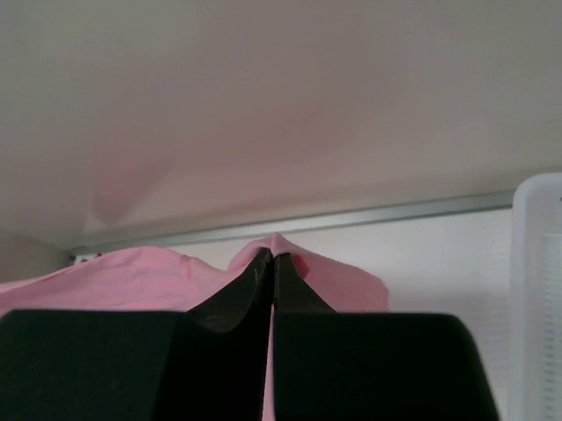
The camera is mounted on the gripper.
Range to the point at (417, 44)? No need to be exact. Answer: 28 cm
is the camera less than 100 cm away from the point at (479, 238) Answer: Yep
Distance of the point at (544, 323) from the lens? No need to be exact. Answer: 41 cm
Measure how far the point at (337, 59) and the point at (517, 115) are from each other. No need to be exact. Answer: 21 cm
From the camera's viewpoint, is the point at (337, 59) closer in than the point at (517, 115)? Answer: Yep
Find the distance between the point at (273, 176) and the camera. No need to be exact. Answer: 49 cm
